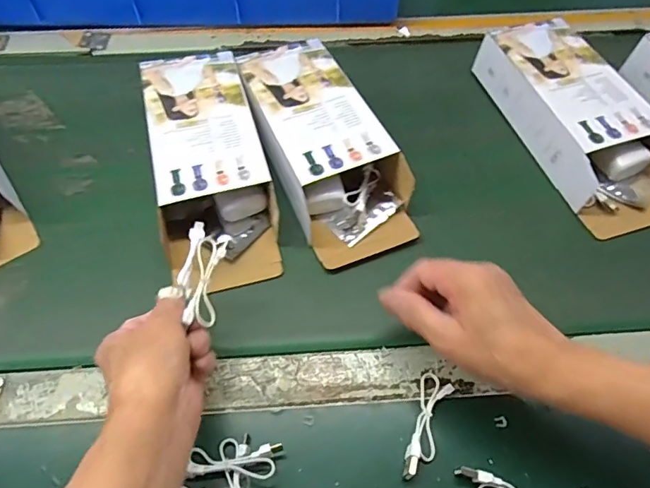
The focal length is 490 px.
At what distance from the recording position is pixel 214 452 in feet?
1.118

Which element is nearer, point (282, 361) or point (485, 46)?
point (282, 361)

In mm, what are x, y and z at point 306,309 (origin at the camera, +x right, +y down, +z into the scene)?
(-17, 60, 452)

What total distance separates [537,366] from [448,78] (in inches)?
16.24

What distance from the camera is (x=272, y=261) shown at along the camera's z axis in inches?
17.40

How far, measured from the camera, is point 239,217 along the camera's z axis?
1.485ft

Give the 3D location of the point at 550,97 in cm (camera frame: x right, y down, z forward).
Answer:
(22.1, -14.3, 48.1)

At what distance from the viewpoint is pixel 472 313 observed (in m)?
0.310

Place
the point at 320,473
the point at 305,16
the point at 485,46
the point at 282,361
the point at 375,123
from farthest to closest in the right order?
the point at 305,16
the point at 485,46
the point at 375,123
the point at 282,361
the point at 320,473

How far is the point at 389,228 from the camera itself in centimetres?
45.9

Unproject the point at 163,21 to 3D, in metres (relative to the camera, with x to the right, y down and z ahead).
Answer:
(-0.198, -0.272, 0.606)

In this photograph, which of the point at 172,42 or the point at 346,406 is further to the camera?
the point at 172,42

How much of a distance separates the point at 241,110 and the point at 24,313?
26.1 cm

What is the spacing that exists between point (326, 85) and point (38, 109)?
322mm

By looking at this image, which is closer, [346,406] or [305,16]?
[346,406]

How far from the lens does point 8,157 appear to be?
510 millimetres

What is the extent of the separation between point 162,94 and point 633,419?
463 mm

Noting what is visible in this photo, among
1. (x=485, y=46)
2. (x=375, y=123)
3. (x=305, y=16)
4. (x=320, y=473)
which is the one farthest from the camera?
(x=305, y=16)

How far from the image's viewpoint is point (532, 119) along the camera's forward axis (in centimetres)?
50.0

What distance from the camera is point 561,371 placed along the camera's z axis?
0.932ft

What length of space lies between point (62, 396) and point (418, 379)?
0.271 metres

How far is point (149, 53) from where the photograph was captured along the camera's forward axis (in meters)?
0.599

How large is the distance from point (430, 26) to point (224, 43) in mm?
262
